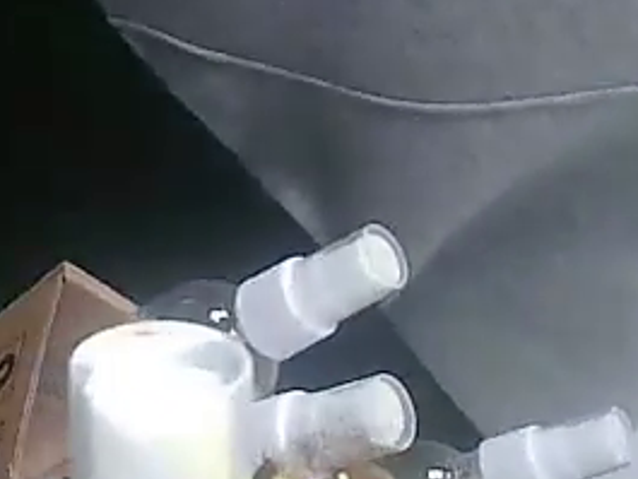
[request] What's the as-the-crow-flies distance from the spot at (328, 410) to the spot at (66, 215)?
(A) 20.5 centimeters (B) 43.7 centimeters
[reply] A
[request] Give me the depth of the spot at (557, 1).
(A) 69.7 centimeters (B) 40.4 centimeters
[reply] B
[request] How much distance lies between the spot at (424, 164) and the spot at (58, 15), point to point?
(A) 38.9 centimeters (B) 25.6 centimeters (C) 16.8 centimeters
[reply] C
